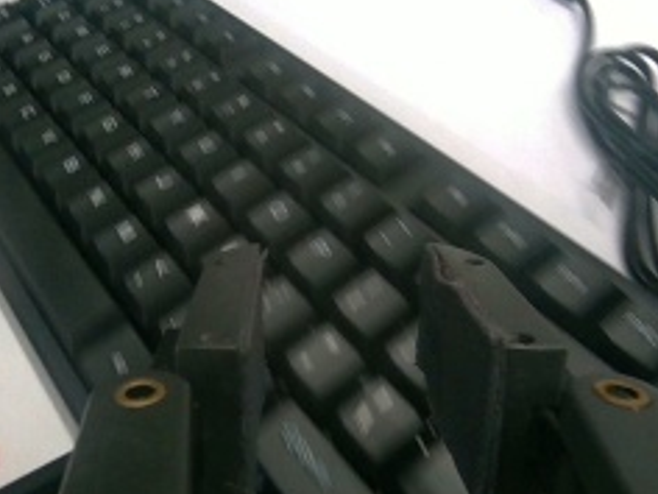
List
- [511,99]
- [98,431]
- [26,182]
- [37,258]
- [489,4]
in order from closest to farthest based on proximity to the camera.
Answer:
[98,431]
[37,258]
[26,182]
[511,99]
[489,4]

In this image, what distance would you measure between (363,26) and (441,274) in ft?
0.665

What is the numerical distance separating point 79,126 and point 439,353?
0.161 meters

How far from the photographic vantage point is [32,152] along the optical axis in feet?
0.641

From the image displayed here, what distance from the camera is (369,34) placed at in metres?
0.266

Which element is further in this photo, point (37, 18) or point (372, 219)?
point (37, 18)

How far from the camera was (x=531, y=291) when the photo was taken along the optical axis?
0.154 m

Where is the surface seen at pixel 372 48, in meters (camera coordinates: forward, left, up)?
(0.259, -0.018, 0.083)

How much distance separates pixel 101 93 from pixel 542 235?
0.525ft

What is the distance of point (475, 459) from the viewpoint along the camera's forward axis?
79mm

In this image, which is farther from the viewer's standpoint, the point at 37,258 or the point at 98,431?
the point at 37,258

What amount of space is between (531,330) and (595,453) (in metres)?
0.018

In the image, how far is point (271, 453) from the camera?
0.129 metres

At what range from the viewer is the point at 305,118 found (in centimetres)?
20.0

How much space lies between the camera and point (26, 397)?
160 mm

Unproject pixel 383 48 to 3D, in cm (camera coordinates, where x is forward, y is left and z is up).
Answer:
(25.9, -2.2, 8.3)

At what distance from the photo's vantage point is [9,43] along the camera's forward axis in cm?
23.8

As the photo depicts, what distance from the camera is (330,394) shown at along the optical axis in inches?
5.37

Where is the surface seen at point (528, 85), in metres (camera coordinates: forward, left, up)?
(0.241, -0.076, 0.062)

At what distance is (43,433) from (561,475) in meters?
0.132

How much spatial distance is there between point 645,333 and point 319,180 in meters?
0.092

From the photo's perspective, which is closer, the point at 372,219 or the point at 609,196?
the point at 372,219

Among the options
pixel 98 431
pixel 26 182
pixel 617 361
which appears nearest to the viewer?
pixel 98 431
